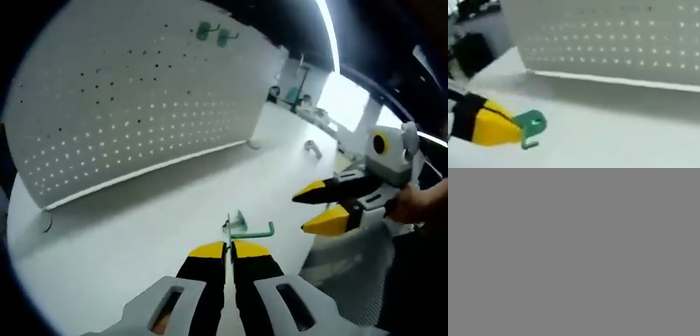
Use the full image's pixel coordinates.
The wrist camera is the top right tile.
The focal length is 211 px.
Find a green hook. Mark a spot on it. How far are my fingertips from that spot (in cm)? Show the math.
Where the fingertips would meet: at (597, 167), depth ≈ 12.8 cm
Green hook: at (529, 124), depth ≈ 18.4 cm
Ahead = object depth - fingertip depth = 18.4 - 12.8 = 5.6 cm
Right of the fingertips ≈ -5.6 cm
Down from the fingertips ≈ -1.7 cm
Distance = √(ahead² + right² + down²) = √(5.6² + (-5.6)² + (-1.7)²) = 8.1 cm
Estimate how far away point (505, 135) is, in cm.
16.7
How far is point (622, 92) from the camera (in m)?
0.397
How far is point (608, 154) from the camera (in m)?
0.287
